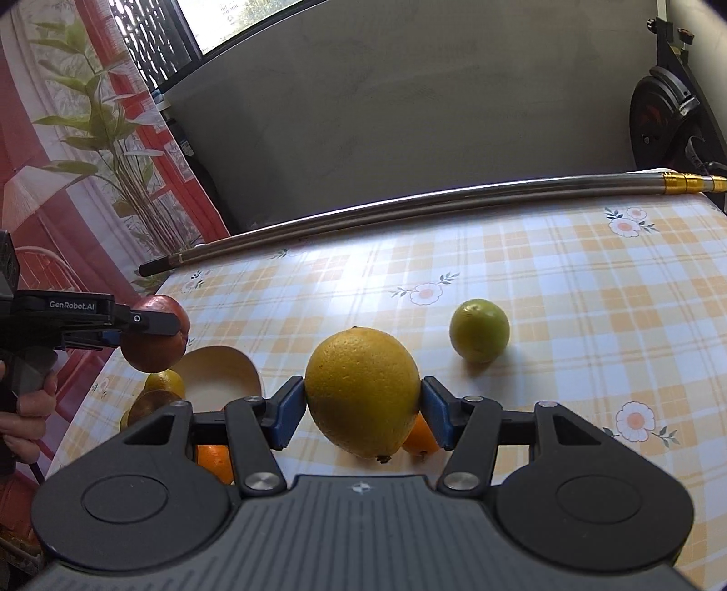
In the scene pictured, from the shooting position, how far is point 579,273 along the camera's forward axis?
266 mm

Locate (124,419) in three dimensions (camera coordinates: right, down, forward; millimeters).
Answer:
(-236, 119, 263)

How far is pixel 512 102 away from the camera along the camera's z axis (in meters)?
1.057

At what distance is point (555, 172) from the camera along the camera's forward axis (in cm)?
119.4

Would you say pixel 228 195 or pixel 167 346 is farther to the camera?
pixel 228 195

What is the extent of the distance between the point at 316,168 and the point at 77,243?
3.569ft

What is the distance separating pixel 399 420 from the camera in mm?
120

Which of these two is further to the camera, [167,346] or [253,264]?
[253,264]

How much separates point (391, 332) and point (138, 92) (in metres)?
1.048

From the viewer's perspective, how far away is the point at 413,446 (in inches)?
7.85

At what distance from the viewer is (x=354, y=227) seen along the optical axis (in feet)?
1.531

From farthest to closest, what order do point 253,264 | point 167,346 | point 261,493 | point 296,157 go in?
point 296,157, point 253,264, point 167,346, point 261,493

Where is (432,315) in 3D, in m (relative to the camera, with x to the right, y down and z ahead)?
(0.064, 0.013, 0.298)

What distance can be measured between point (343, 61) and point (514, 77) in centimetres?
67.0

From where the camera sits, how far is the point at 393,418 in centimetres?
11.9

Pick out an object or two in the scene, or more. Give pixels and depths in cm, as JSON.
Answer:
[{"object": "checked tablecloth", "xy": [568, 291], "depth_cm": 25.7}]

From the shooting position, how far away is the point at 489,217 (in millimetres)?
378

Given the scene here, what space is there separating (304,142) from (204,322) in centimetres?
122.3
